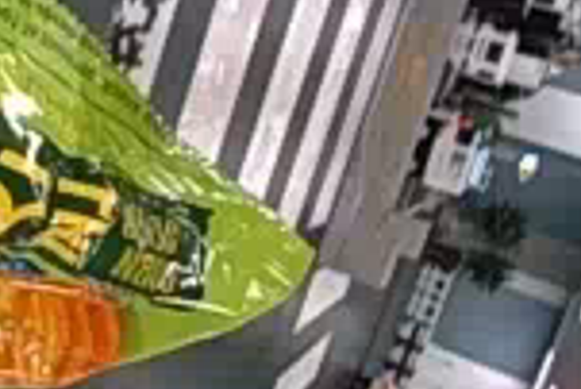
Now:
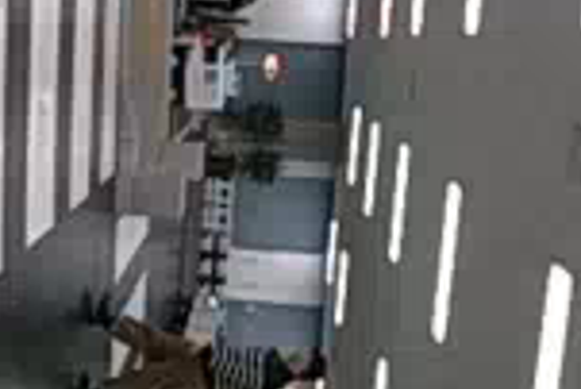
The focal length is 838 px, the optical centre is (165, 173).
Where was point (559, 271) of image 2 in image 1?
out of view
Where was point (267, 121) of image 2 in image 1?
[507, 225]
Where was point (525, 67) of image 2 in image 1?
out of view
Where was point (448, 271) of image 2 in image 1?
out of view
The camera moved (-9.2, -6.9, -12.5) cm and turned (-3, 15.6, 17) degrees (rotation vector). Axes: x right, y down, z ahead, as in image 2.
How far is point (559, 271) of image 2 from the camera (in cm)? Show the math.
Same point in image 1: out of view, so can't triangulate
Estimated depth ≈ 411.4 cm
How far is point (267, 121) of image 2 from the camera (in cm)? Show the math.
Same point in image 1: (507, 225)
Lens distortion: small
With the camera's turn undone = (507, 225) rotated by (3, -15.6, -17) degrees = (259, 116)
Disparity in x = 259 - 267 = -8 px, too small to triangulate
Estimated depth ≈ 1399.6 cm
